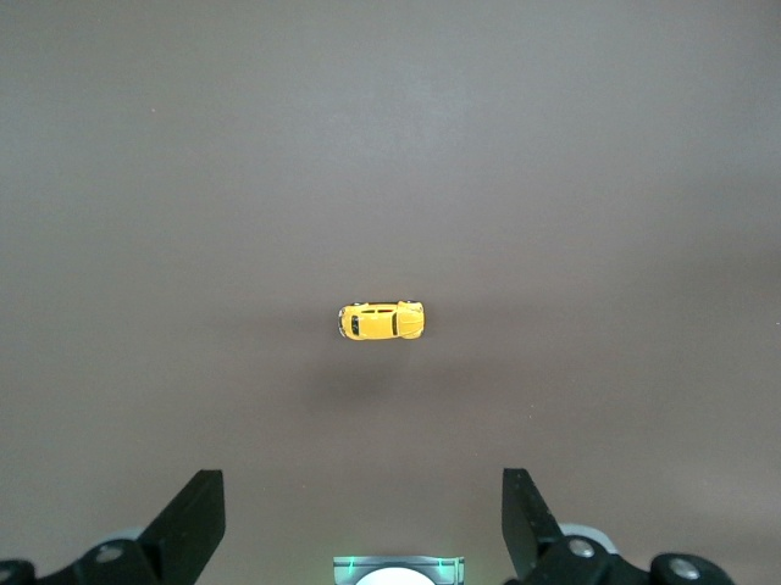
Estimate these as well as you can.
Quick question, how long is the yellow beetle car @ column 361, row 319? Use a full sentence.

Along its longest axis, the yellow beetle car @ column 361, row 319 measures 10.9 centimeters.

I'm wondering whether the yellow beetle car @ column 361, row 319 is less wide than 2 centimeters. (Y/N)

N

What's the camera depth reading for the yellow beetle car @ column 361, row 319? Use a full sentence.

Relative to the camera, the yellow beetle car @ column 361, row 319 sits at a depth of 59.2 centimeters.

